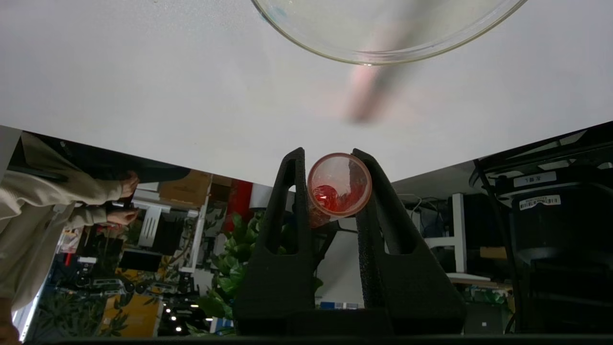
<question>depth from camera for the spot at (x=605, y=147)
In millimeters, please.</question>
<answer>Roughly 263 millimeters from the viewpoint.</answer>
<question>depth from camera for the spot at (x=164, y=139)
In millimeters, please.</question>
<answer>Roughly 356 millimeters from the viewpoint.</answer>
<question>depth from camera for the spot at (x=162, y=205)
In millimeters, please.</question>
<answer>Roughly 2647 millimeters from the viewpoint.</answer>
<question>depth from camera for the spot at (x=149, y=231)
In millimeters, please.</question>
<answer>Roughly 2665 millimeters from the viewpoint.</answer>
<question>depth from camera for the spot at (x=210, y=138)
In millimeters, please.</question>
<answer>Roughly 337 millimeters from the viewpoint.</answer>
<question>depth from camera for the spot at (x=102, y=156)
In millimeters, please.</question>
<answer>Roughly 1122 millimeters from the viewpoint.</answer>
